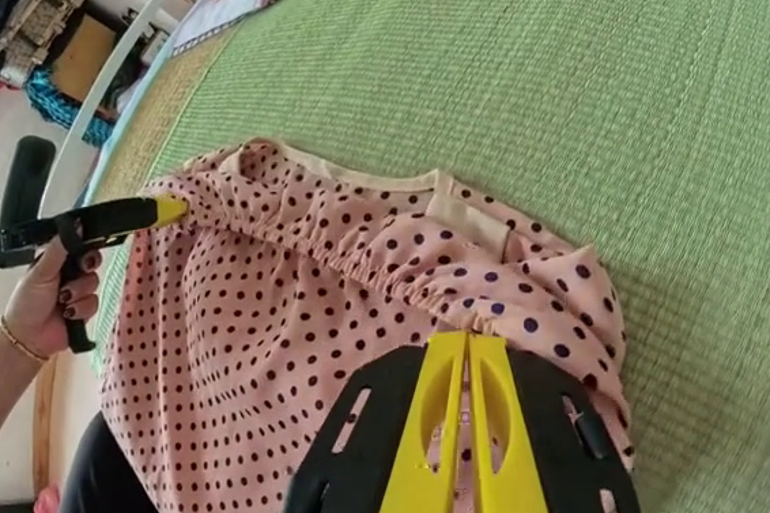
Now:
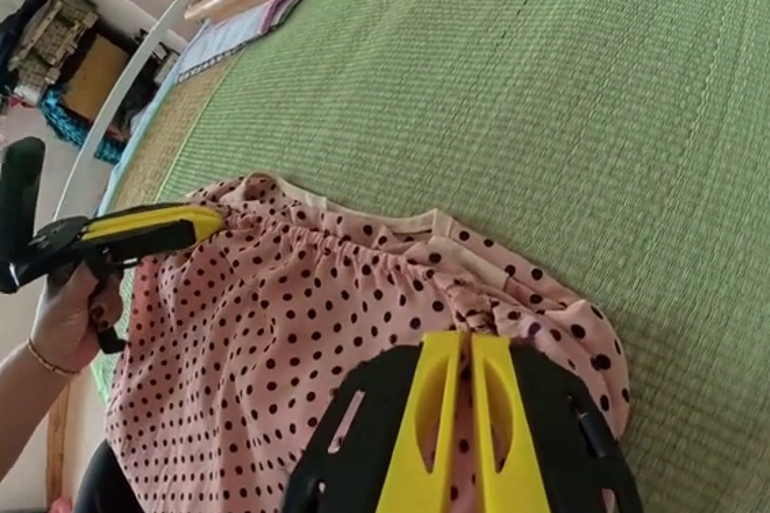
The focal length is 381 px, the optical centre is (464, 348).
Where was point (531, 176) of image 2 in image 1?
[531, 138]
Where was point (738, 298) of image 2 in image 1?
[723, 249]
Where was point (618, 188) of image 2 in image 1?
[612, 149]
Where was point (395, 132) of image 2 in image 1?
[399, 98]
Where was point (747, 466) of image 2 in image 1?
[736, 402]
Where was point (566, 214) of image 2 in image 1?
[564, 172]
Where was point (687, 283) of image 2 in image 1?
[677, 234]
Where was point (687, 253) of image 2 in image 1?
[676, 208]
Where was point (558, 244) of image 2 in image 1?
[556, 200]
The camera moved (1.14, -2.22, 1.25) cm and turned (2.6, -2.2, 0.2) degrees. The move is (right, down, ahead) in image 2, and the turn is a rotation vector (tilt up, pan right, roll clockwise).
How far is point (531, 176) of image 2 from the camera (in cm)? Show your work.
In image 1: (531, 138)
Lens distortion: too large to triangulate
Depth by eye ≈ 22.3 cm
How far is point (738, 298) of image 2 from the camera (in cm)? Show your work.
In image 1: (723, 249)
Lens distortion: too large to triangulate
Depth by eye ≈ 16.8 cm
